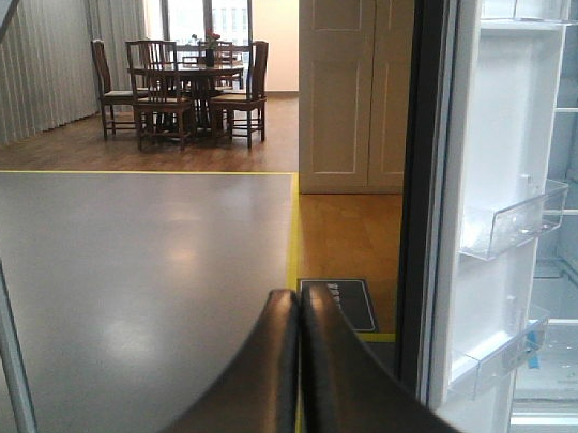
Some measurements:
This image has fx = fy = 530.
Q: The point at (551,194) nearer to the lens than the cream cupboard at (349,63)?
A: yep
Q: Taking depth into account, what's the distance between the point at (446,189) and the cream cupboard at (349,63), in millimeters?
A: 2792 millimeters
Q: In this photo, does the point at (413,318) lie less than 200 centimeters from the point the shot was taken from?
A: yep
